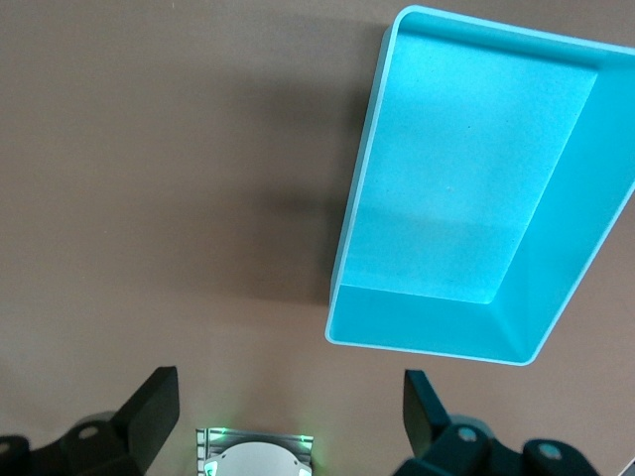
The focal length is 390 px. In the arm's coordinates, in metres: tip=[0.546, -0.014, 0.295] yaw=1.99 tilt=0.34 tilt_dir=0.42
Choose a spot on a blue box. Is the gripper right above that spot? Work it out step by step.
Blue box: pixel (494, 176)
Spot straight below the gripper: (306, 176)
Error right in the image ≈ 0.211 m
Error up in the image ≈ -0.002 m
Image right, in the arm's axes = (cos(yaw), sin(yaw)) = (cos(1.99), sin(1.99)) = (-0.407, 0.913)
Image up, in the arm's axes = (-sin(yaw), cos(yaw)) = (-0.913, -0.407)
Move = error right × image right + error up × image up = 0.211 × (-0.407, 0.913) + (-0.002) × (-0.913, -0.407) = (-0.084, 0.193) m
Goal = tip + move = (0.546, -0.014) + (-0.084, 0.193) = (0.462, 0.179) m
Length of the move = √((-0.084)² + 0.193²) = 0.210 m
Lined up (within 0.02 m)? 0.210 ≥ 0.02, so no
